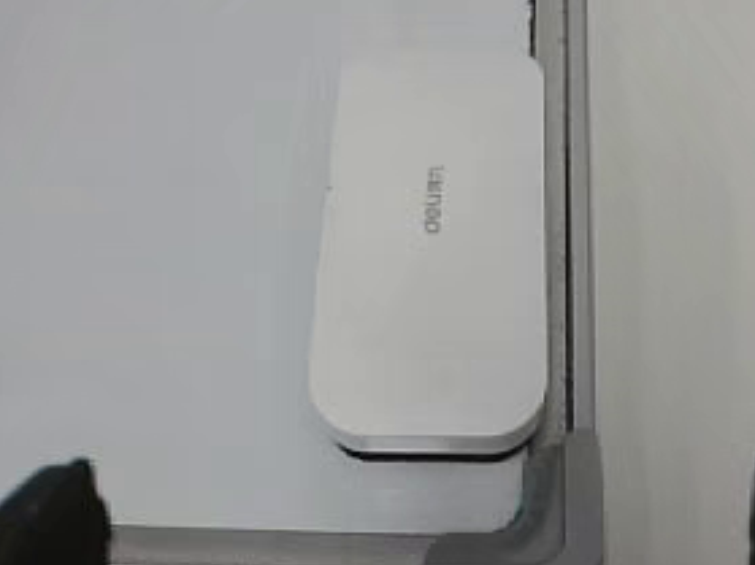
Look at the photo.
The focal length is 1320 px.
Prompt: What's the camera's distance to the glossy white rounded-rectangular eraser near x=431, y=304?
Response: 15.2 inches

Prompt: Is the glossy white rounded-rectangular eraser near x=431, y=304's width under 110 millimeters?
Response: Yes

